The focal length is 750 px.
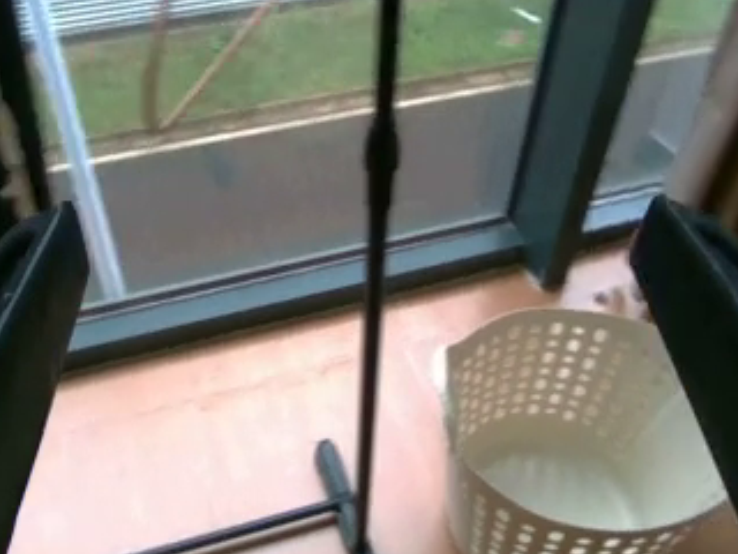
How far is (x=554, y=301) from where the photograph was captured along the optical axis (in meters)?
1.690

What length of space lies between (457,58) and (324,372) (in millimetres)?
679

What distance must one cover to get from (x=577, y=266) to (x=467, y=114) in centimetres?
45.1

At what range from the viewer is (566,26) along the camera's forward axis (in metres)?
1.430

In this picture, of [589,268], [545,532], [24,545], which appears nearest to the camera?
[545,532]

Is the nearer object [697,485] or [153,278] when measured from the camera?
[697,485]

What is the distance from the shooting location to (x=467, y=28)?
1458mm

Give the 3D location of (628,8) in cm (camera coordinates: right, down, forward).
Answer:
(42.8, -44.9, 127.5)

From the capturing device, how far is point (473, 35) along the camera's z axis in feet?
4.830

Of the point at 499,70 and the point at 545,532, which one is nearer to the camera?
the point at 545,532

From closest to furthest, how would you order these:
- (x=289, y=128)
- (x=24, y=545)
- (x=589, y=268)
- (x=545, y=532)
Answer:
(x=545, y=532) < (x=24, y=545) < (x=289, y=128) < (x=589, y=268)

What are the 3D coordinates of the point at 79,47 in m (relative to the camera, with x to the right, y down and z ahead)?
(-0.504, -0.399, 1.254)

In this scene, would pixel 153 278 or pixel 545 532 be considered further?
pixel 153 278

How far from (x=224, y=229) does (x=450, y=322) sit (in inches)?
20.42

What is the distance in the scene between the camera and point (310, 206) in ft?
5.266

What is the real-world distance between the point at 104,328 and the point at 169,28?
2.045ft

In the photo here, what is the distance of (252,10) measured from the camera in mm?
1309

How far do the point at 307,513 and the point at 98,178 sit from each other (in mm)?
733

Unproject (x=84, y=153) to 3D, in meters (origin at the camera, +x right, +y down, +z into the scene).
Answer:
(-0.542, -0.234, 1.376)

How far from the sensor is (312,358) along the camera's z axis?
5.025 feet

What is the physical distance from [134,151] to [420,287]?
2.236 feet

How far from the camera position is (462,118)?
1603mm

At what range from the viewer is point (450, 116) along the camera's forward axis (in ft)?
5.229
